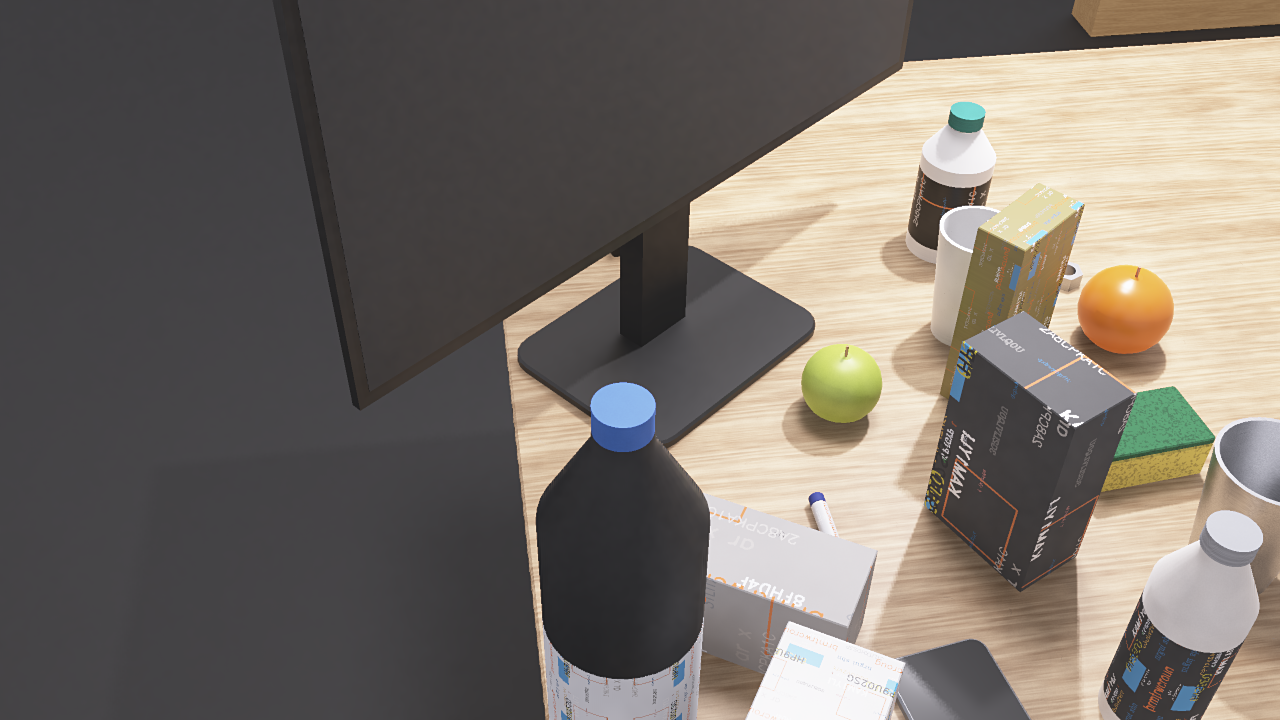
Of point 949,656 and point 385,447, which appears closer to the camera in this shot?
point 949,656

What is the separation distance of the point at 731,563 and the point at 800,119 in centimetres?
42.2

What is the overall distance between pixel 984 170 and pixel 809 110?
16.8 cm

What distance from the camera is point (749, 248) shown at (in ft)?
3.909

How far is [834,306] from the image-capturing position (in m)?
1.131

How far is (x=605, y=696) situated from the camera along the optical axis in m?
0.677

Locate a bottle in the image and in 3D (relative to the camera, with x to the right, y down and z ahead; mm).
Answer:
[950,176], at (270, -159, 1113)

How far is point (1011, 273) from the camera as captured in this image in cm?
93.3

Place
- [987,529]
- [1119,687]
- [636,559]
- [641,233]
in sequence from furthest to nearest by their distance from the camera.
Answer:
[641,233] → [987,529] → [1119,687] → [636,559]

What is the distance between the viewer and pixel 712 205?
48.88 inches

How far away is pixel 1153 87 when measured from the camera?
4.637 ft

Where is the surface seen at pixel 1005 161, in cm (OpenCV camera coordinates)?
(37.1, -20.2, 130.3)

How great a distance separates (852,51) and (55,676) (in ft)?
4.285

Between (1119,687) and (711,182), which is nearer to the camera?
(1119,687)

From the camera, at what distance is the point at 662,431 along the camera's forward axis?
3.284 ft

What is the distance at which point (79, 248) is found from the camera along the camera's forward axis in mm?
2354

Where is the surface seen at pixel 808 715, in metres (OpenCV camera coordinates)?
(0.085, 0.179, 0.646)

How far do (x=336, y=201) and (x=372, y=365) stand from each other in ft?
0.425
